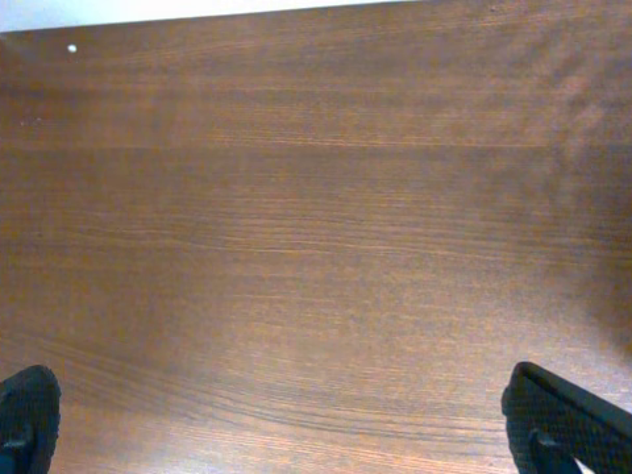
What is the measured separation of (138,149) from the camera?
451 mm

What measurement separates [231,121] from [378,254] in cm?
20.2

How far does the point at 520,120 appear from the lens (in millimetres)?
394

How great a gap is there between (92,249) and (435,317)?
35.6 centimetres

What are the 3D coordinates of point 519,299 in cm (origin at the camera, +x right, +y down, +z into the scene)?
(17.6, 5.4, 37.8)

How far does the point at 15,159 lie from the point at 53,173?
5.6 cm

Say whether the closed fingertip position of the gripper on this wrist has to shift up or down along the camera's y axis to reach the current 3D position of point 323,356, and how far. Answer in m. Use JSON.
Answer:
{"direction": "down", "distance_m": 0.077}

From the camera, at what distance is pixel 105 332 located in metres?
0.434

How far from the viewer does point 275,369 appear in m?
0.403

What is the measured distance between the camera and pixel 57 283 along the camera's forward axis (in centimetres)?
45.0

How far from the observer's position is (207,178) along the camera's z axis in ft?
1.428

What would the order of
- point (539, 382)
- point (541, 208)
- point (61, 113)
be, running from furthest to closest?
1. point (61, 113)
2. point (541, 208)
3. point (539, 382)

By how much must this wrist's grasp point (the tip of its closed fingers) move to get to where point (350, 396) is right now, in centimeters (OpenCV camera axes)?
(3.6, 11.2, 29.5)

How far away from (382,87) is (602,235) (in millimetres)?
235

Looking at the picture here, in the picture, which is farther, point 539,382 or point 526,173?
point 526,173

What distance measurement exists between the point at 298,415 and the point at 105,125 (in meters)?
0.366

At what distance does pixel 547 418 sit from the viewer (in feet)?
0.243

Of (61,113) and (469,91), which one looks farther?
(61,113)

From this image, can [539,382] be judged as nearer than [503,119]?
Yes

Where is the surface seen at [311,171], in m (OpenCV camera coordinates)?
(-0.005, -0.063, 0.419)

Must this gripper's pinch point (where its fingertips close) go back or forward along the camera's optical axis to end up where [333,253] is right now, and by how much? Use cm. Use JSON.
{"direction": "forward", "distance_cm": 31.2}

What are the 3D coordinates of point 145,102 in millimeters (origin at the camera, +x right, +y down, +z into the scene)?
(-186, -147, 456)

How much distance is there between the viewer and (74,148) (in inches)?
18.28

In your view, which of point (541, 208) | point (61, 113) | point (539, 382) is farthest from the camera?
point (61, 113)

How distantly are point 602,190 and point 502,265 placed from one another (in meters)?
0.106

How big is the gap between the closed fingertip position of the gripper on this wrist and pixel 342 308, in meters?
0.308

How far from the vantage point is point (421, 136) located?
0.406 metres
